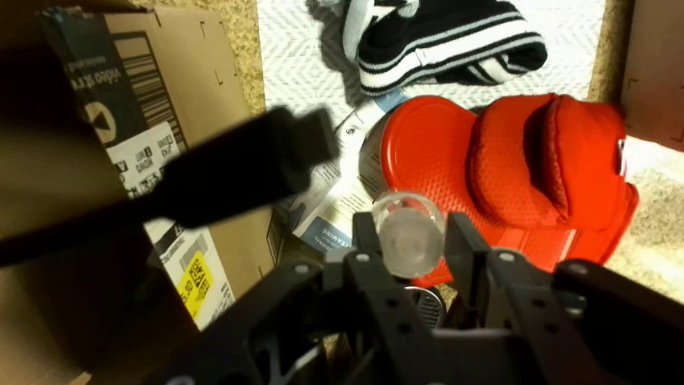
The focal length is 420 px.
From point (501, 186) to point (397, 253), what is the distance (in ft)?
0.910

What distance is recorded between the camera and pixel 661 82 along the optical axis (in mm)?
417

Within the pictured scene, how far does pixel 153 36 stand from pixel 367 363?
235 mm

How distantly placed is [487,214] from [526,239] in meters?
0.079

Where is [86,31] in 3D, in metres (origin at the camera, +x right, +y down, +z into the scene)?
(-0.113, -0.071, 0.184)

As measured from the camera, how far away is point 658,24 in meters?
0.414

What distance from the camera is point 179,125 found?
0.856 ft

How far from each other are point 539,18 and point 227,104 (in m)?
0.335

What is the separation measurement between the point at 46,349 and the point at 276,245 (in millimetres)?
212

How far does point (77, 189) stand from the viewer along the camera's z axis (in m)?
0.379

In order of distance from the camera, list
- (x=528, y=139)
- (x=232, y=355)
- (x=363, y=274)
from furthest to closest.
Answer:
(x=528, y=139) → (x=363, y=274) → (x=232, y=355)

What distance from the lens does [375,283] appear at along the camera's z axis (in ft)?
0.362

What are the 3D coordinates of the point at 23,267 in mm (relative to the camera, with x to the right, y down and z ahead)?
(-245, 58, 316)

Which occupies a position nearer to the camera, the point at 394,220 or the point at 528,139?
the point at 394,220

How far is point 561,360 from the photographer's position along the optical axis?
0.257 ft

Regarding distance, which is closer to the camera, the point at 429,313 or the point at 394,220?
the point at 394,220

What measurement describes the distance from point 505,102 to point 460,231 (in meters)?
0.315

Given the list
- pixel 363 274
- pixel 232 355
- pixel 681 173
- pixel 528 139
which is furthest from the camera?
pixel 681 173

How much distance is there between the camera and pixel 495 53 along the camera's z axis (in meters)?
0.403

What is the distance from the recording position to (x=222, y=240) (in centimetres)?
29.1

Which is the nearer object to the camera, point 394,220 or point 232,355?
point 232,355

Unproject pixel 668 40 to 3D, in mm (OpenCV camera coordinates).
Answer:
(311, -145, 404)

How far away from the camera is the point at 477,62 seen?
1.389ft
